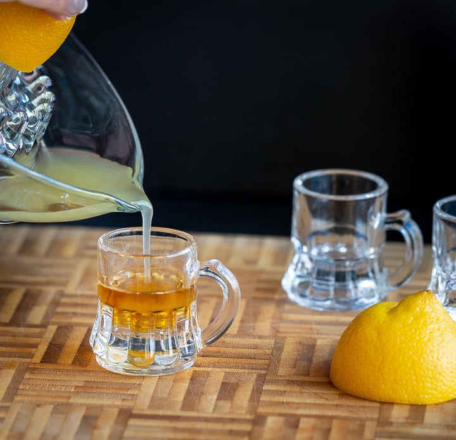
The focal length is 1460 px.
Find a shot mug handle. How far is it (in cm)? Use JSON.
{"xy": [227, 302], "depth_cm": 58.6}
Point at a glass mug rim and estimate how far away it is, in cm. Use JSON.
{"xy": [154, 232], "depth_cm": 59.2}
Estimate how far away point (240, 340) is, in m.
0.60
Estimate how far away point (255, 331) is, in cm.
61.4
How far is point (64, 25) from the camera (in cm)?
56.3
